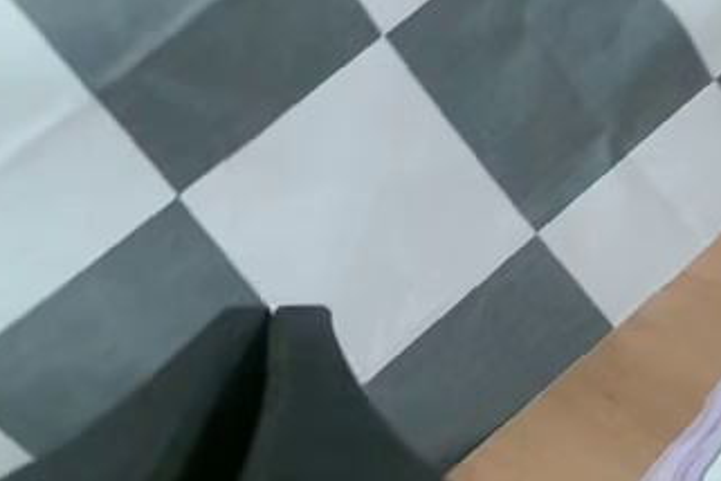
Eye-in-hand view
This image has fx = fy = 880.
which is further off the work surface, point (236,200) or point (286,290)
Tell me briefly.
It's point (236,200).
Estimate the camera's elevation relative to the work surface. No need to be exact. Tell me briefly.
It's 324 millimetres up.
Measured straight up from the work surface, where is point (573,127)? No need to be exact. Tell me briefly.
It's 112 millimetres up.
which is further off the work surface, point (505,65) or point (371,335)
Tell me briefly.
Point (505,65) is higher.
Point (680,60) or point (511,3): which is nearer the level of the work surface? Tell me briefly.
Point (680,60) is lower.
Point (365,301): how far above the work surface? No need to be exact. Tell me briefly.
Its height is 113 millimetres.
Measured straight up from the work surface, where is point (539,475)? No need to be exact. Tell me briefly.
It's 0 millimetres up.
